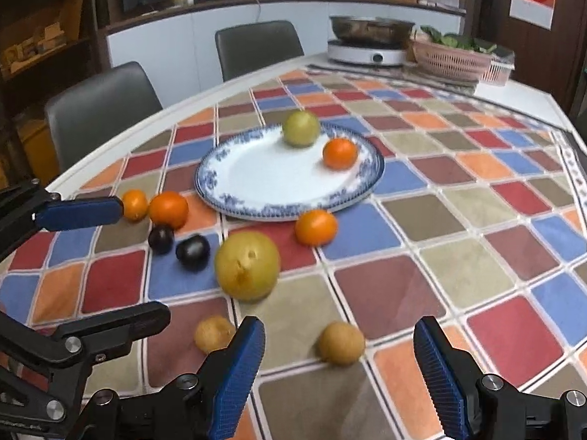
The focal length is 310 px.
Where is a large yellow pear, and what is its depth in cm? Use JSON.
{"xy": [246, 265], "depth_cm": 19.2}
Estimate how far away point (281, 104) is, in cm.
53.2
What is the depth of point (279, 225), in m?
0.282
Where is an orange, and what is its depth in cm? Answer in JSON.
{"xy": [340, 153], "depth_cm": 33.3}
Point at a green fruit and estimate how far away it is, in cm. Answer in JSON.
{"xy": [301, 128], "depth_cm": 36.5}
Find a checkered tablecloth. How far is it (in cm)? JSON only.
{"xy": [459, 275], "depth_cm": 24.4}
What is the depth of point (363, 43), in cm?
75.6
